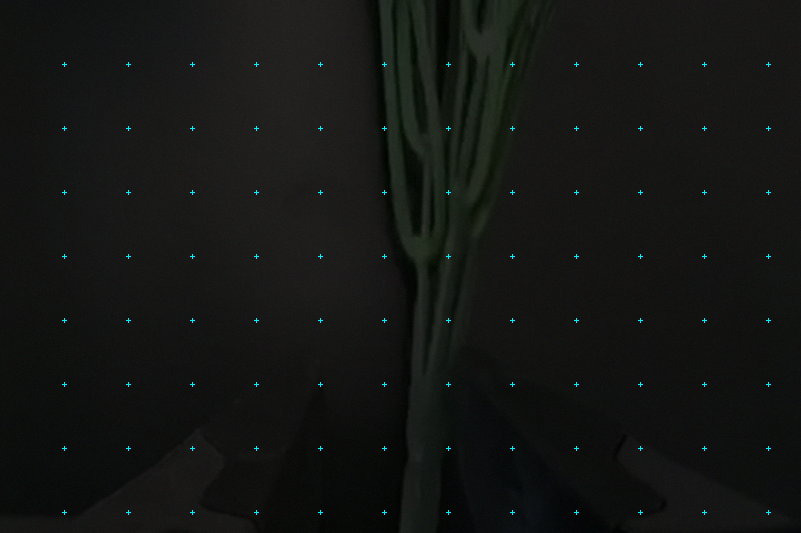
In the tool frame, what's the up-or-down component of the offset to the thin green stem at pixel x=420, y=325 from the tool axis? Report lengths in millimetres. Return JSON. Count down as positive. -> {"down_mm": -3}
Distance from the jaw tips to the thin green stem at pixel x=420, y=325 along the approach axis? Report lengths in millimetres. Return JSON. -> {"value_mm": 11}
